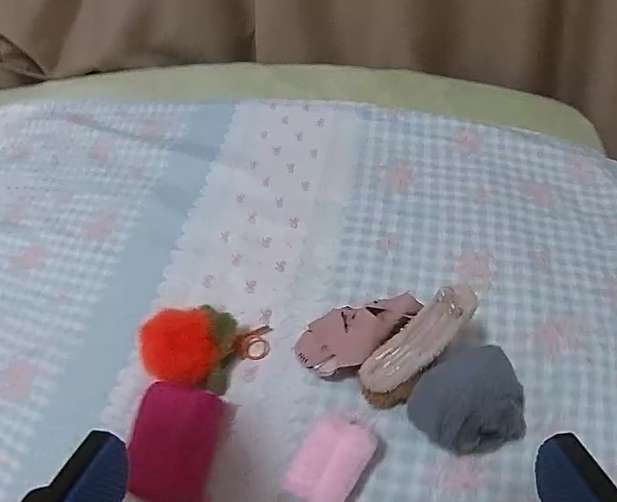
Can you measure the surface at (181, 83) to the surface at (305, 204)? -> Best guess: 0.376m.
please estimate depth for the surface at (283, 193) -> It's roughly 0.546m from the lens.
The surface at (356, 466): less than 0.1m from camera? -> nope
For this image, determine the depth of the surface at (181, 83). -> The surface at (181, 83) sits about 0.750m away.
